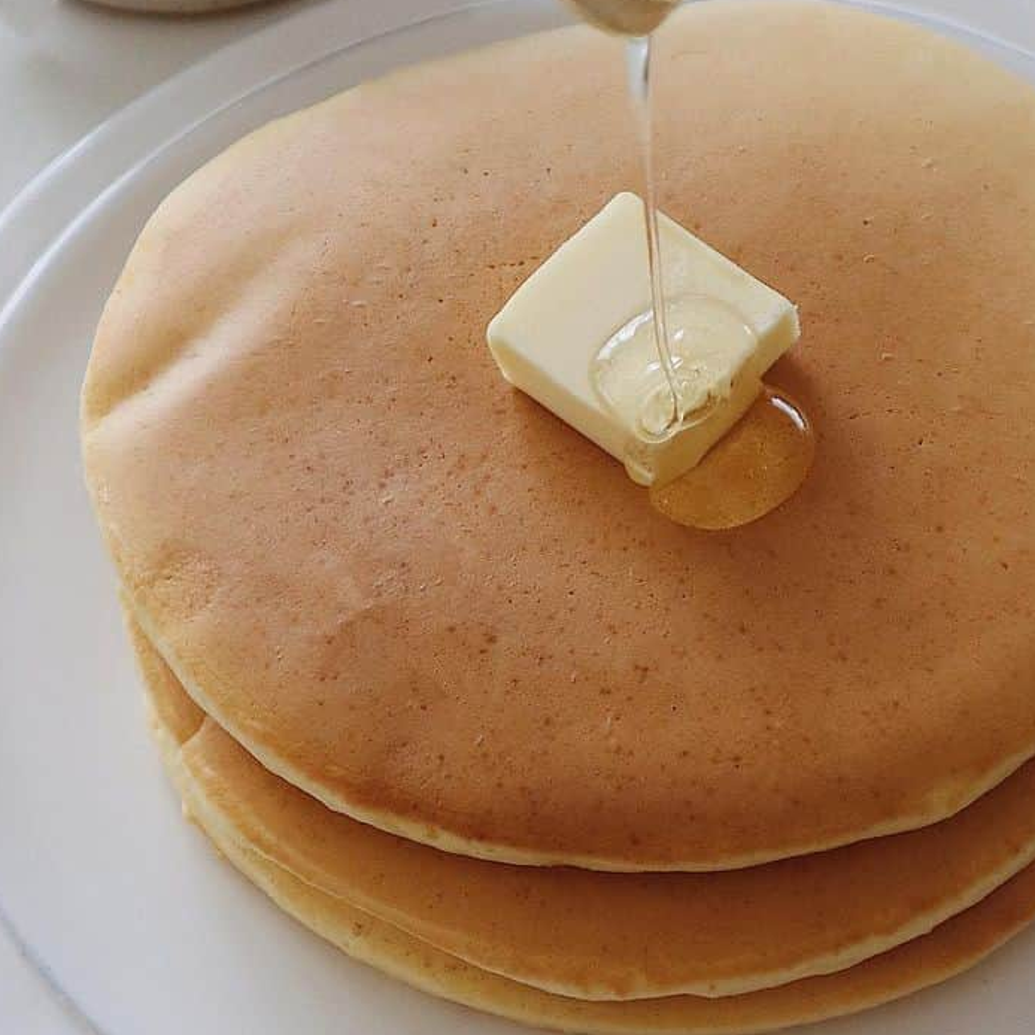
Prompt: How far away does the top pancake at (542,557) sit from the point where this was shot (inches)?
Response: Approximately 15 in.

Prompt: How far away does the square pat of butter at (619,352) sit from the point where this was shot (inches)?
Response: Approximately 16 in.

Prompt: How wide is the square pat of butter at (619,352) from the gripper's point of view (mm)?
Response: Approximately 33 mm.

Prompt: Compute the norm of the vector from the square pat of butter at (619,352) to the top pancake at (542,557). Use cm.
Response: Approximately 3 cm.

